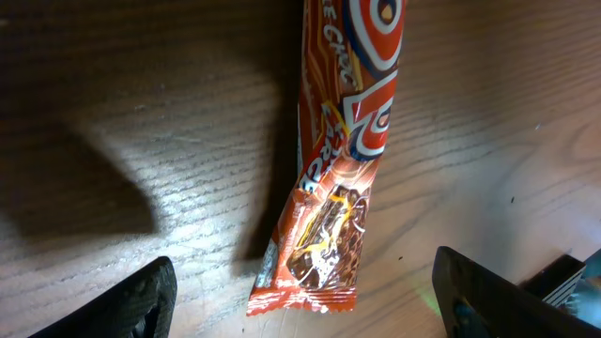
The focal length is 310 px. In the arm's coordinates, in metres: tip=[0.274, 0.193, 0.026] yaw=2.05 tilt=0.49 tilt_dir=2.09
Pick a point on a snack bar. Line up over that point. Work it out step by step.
Snack bar: at (352, 113)
Spot straight below the gripper: (272, 245)
Offset right in the image: about 0.024 m
Offset up in the image: about 0.047 m
Image right, in the arm's axes = (cos(yaw), sin(yaw)) = (cos(2.05), sin(2.05)) = (-0.461, 0.887)
Image up, in the arm's axes = (-sin(yaw), cos(yaw)) = (-0.887, -0.461)
Move = offset right * image right + offset up * image up = 0.024 * (-0.461, 0.887) + 0.047 * (-0.887, -0.461) = (-0.053, 0.000) m
Target = tip + move = (0.274, 0.193) + (-0.053, 0.000) = (0.221, 0.193) m
Length of the move = sqrt((-0.053)^2 + 0.000^2) = 0.053 m
Lined up to begin with (within 0.02 m)? 0.053 >= 0.02, so no
